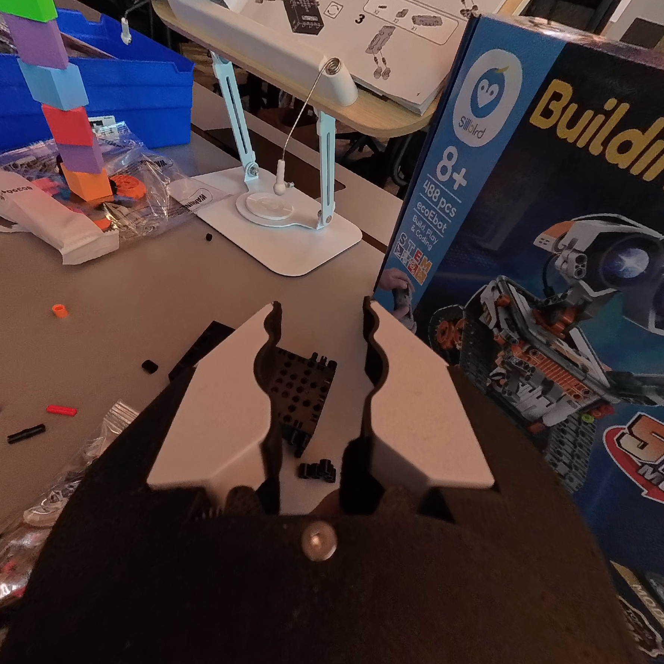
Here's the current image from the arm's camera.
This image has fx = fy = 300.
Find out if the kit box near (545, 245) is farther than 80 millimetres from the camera Yes
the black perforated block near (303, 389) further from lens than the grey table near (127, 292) No
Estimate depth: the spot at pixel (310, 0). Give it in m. 0.234 metres
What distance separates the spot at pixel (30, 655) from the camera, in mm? 39 millimetres
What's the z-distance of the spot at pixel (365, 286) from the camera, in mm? 354 millimetres
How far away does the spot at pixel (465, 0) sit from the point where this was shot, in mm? 208 millimetres
